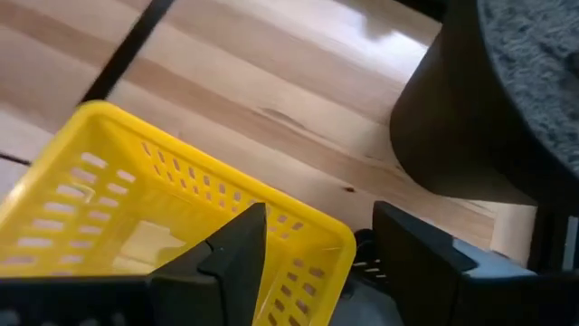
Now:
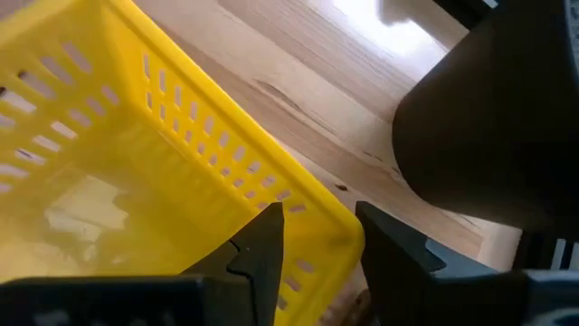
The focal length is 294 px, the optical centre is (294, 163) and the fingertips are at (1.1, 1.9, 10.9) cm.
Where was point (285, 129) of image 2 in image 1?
[293, 146]
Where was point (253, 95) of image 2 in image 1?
[262, 122]
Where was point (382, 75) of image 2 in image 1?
[373, 85]
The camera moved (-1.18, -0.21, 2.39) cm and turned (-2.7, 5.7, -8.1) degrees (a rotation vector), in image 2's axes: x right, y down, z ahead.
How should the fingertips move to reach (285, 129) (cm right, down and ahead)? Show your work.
In image 1: (293, 146)
Lens distortion: small
Corrected for the turn = (293, 146) rotated by (2.7, -5.7, 8.1) degrees = (267, 130)
Shift in x = 267 - 285 = -18 px
Pixels from centre = 267 - 294 = -27 px
Depth = (focal length * move right - pixels from centre * move ahead) / shift = (294 * (-1.18) - (-27) * 2.39) / (-18) = (-346.92 - (-64.53)) / (-18) = -282.39 / (-18) = 15.7 cm
Right of the camera = (x - centre x) * depth / focal length = (285 - 294) * 15.7 / 294 = -0.5 cm
Down from the camera = (y - centre y) * depth / focal length = (129 - 163) * 15.7 / 294 = -1.8 cm
From the fingertips = (right, down, depth) - fingertips = (-0.5, -1.8, 15.7) - (1.1, 1.9, 10.9) = (-1.6, -3.7, 4.8) cm
Between the fingers? no
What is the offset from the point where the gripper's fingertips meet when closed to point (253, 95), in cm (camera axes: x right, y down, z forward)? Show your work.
In image 1: (262, 122)
Lens distortion: small
Corrected for the turn = (262, 122) rotated by (2.7, -5.7, 8.1) degrees = (239, 101)
Shift in x = 239 - 253 = -14 px
Pixels from centre = 239 - 294 = -55 px
Depth = (focal length * move right - pixels from centre * move ahead) / shift = (294 * (-1.18) - (-55) * 2.39) / (-14) = (-346.92 - (-131.45)) / (-14) = -215.47 / (-14) = 15.4 cm
Right of the camera = (x - centre x) * depth / focal length = (253 - 294) * 15.4 / 294 = -2.1 cm
Down from the camera = (y - centre y) * depth / focal length = (95 - 163) * 15.4 / 294 = -3.6 cm
From the fingertips = (right, down, depth) - fingertips = (-2.1, -3.6, 15.4) - (1.1, 1.9, 10.9) = (-3.2, -5.5, 4.5) cm
Between the fingers? no
